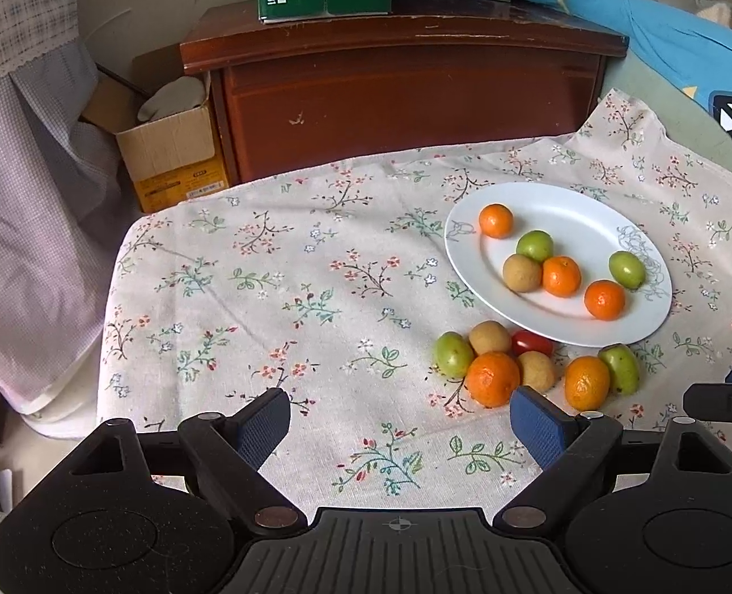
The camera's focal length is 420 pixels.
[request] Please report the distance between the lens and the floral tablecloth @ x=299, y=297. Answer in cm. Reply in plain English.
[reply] The depth is 31.3 cm.
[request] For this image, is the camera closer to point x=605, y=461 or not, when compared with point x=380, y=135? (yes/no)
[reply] Yes.
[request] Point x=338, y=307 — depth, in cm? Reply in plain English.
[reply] Depth: 30.4 cm.
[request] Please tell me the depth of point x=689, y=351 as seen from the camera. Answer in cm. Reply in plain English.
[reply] Its depth is about 25.7 cm.
